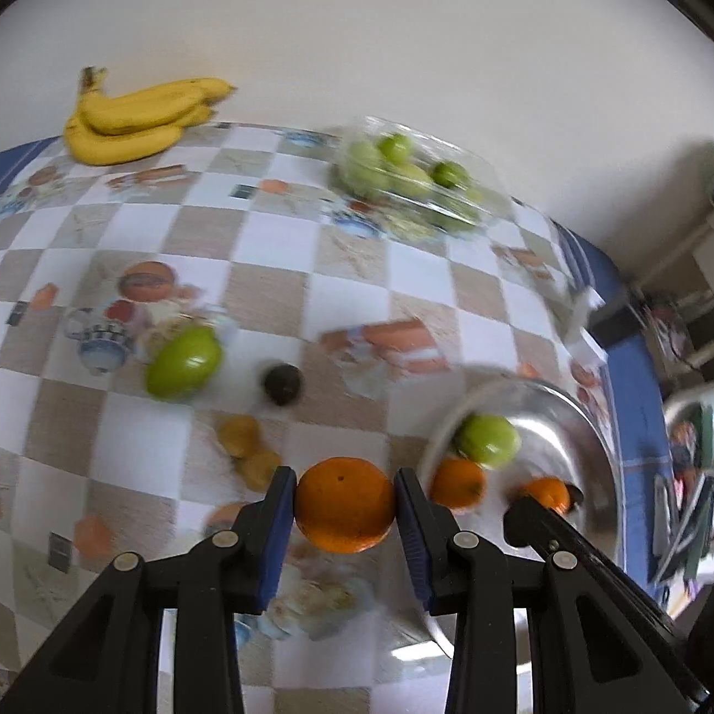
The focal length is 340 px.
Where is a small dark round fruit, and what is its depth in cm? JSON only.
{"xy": [281, 383], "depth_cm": 20.8}
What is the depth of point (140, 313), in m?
0.218
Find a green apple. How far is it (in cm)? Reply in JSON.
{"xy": [394, 147], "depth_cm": 31.4}
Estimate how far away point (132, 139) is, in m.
0.249
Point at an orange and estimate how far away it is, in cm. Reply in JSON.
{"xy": [345, 502], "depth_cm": 10.5}
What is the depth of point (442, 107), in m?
0.305
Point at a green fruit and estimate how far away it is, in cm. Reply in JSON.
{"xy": [187, 360], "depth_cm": 18.5}
